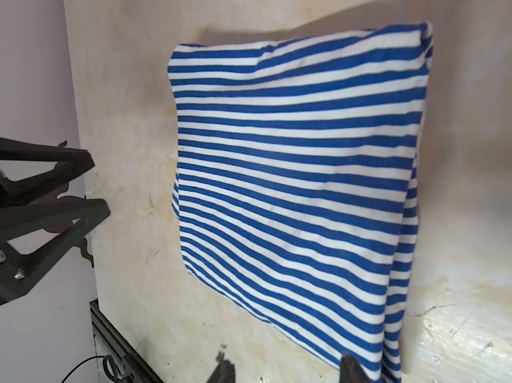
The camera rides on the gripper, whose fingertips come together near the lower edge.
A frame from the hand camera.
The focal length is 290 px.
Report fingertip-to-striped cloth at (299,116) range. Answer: 12.5 cm.
